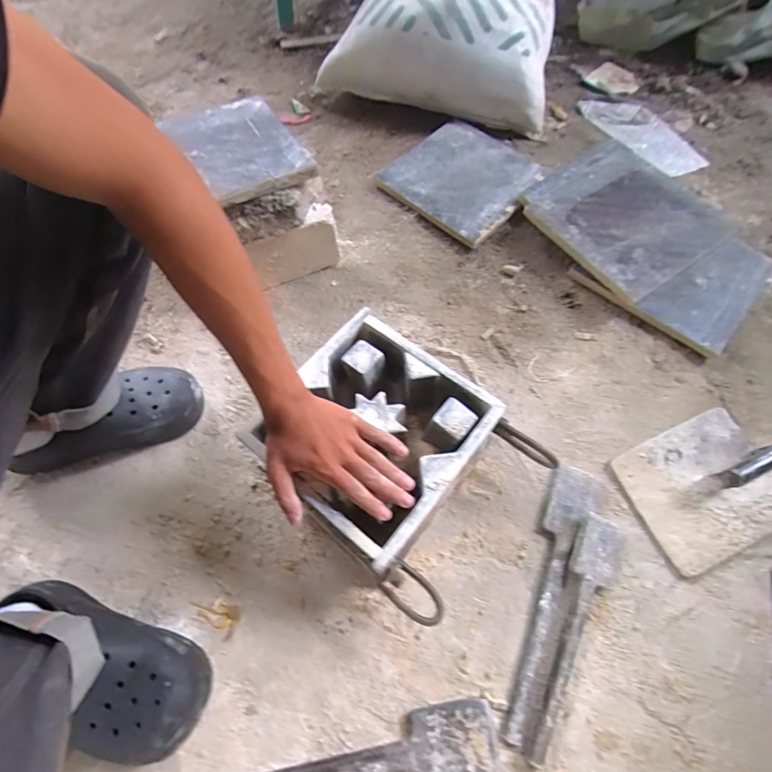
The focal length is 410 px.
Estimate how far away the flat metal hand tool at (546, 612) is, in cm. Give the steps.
Opposite edges: (579, 469), (510, 746)
Actual size parallel to the image plane ~ 35.3 cm
Size in pixels = sqrt((579 - 510)**2 + (746 - 469)**2) = 285 px
Distance = focal length * actual size / size in pixels = 410 * 35.3 / 285 = 50.8 cm
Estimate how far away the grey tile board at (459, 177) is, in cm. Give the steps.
Opposite edges: (414, 146), (513, 213)
Actual size parallel to the image plane ~ 23.2 cm
Size in pixels = sqrt((513 - 414)**2 + (213 - 146)**2) = 120 px
Distance = focal length * actual size / size in pixels = 410 * 23.2 / 120 = 79.3 cm
